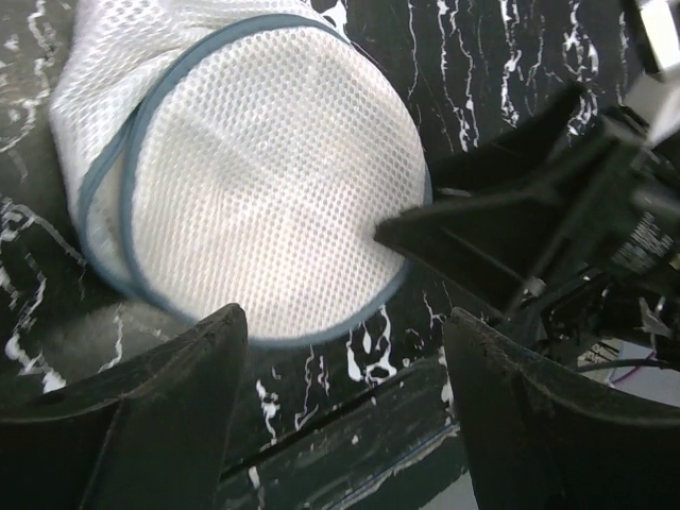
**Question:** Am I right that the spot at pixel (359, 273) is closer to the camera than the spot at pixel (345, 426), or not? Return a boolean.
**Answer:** true

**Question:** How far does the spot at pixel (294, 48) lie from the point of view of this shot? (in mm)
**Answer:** 210 mm

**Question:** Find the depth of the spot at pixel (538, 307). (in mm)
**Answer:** 425 mm

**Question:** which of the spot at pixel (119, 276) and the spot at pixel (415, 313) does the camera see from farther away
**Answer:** the spot at pixel (415, 313)

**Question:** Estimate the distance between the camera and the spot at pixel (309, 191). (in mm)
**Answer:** 247 mm

